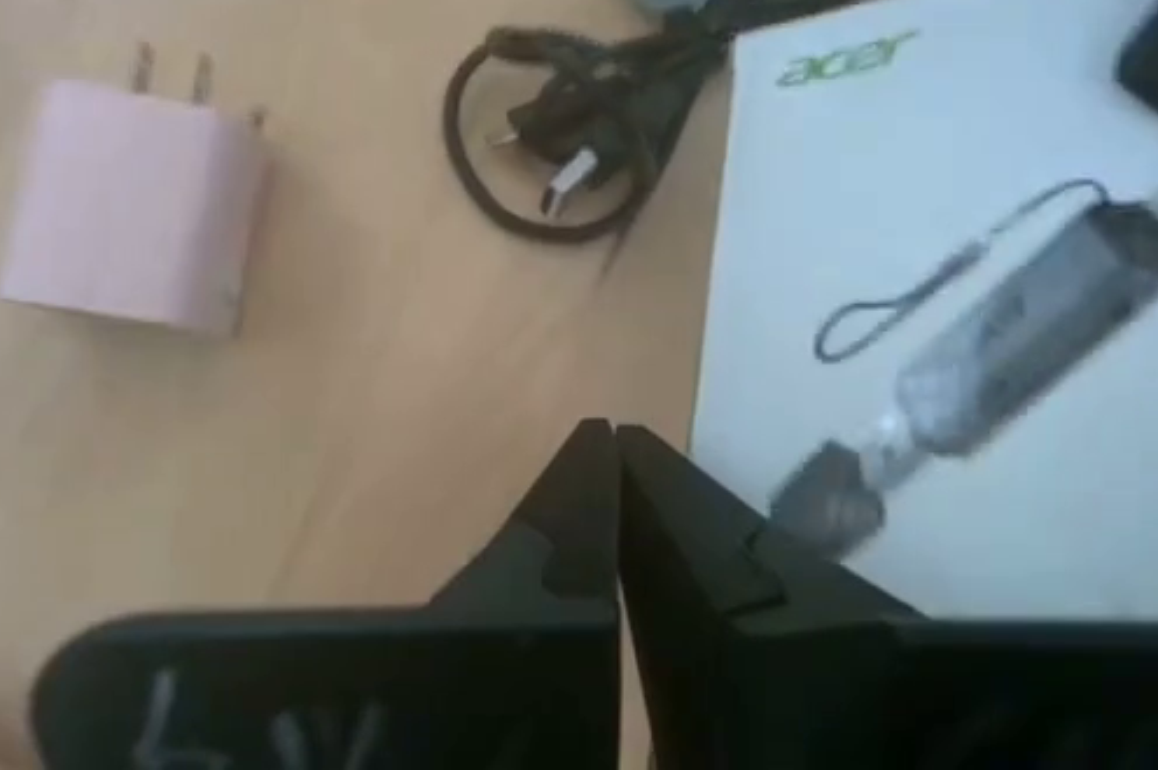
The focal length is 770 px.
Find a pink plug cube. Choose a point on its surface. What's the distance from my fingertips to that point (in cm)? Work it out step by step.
Where the fingertips would meet: pixel (613, 479), depth ≈ 10.9 cm
Pink plug cube: pixel (134, 208), depth ≈ 14.2 cm
Ahead = object depth - fingertip depth = 14.2 - 10.9 = 3.3 cm
Right of the fingertips ≈ -8.6 cm
Down from the fingertips ≈ -4.5 cm
Total distance = √(ahead² + right² + down²) = √(3.3² + (-8.6)² + (-4.5)²) = 10.3 cm
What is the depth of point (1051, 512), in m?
0.11
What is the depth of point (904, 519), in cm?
10.9
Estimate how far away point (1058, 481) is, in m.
0.11
